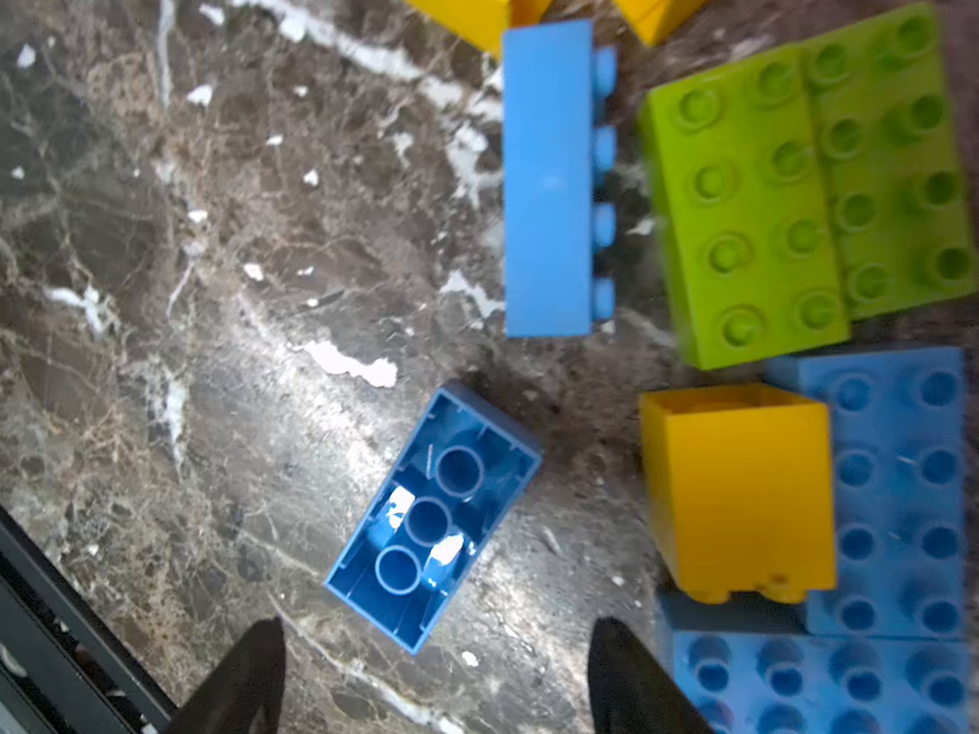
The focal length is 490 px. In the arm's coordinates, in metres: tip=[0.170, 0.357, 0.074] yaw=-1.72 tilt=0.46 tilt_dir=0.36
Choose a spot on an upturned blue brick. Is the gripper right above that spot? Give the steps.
Upturned blue brick: at (432, 518)
Going straight down, the gripper lands at: (462, 554)
Error right in the image ≈ -0.007 m
Error up in the image ≈ 0.009 m
Image right, in the arm's axes = (cos(yaw), sin(yaw)) = (cos(-1.72), sin(-1.72)) = (-0.149, -0.989)
Image up, in the arm's axes = (-sin(yaw), cos(yaw)) = (0.989, -0.149)
Move = error right × image right + error up × image up = -0.007 × (-0.149, -0.989) + 0.009 × (0.989, -0.149) = (0.010, 0.006) m
Target = tip + move = (0.170, 0.357) + (0.010, 0.006) = (0.180, 0.363) m
Length of the move = √(0.010² + 0.006²) = 0.012 m
Lined up (within 0.02 m)? 0.012 < 0.02, so yes
